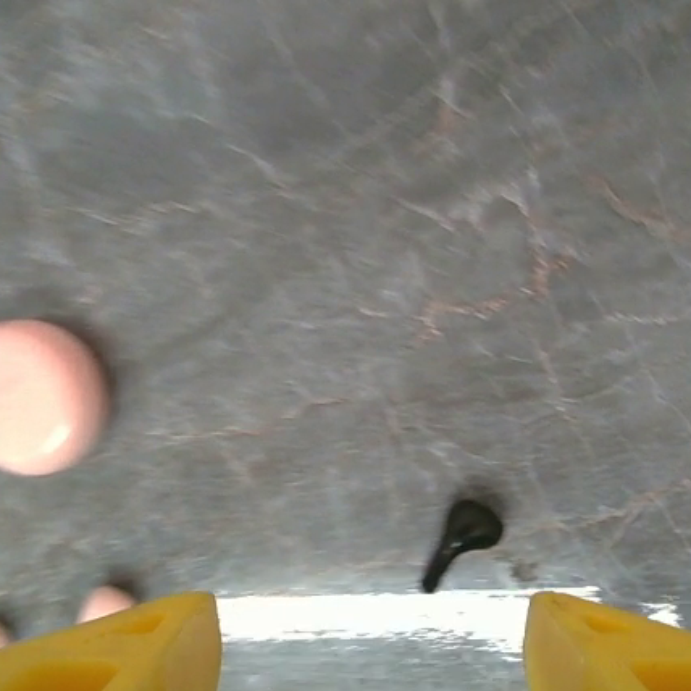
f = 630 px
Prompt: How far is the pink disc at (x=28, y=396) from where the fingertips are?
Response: Roughly 14.2 centimeters

